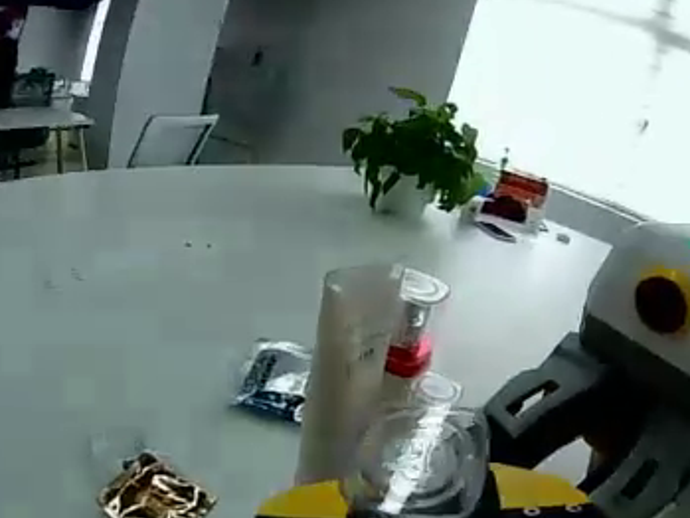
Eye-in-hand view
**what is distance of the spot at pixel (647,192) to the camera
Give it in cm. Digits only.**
186

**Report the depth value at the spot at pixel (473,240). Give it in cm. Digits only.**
106

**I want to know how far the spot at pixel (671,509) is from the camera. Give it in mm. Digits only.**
89

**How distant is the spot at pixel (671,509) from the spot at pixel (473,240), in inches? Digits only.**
40

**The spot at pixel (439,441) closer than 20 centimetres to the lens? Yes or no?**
Yes

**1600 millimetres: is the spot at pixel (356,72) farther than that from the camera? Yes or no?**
Yes

